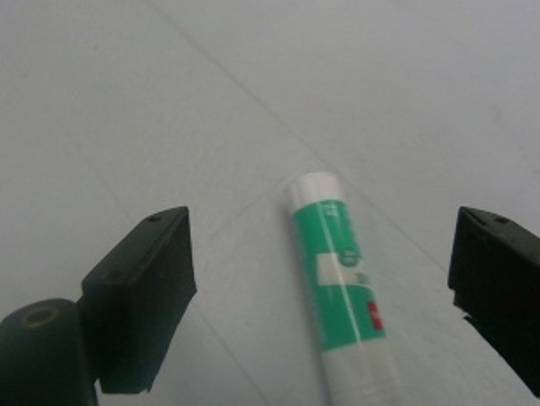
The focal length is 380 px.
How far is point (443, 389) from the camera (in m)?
0.152
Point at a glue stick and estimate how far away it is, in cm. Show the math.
Position in the image: (360, 373)
Endpoints: (314, 305), (370, 291)
Apparent size = sqrt((370 - 314)^2 + (305 - 291)^2) = 58 px
Real size: about 2.2 cm
Distance from the camera = focal length * real size / apparent size = 380 * 2.2 / 58 = 14.4 cm
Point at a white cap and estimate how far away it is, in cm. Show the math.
Position in the image: (315, 188)
Endpoints: (290, 195), (339, 183)
Apparent size = sqrt((339 - 290)^2 + (195 - 183)^2) = 50 px
Real size: about 2.2 cm
Distance from the camera = focal length * real size / apparent size = 380 * 2.2 / 50 = 16.7 cm
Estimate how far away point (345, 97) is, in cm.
20.8
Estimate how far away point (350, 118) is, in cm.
20.3
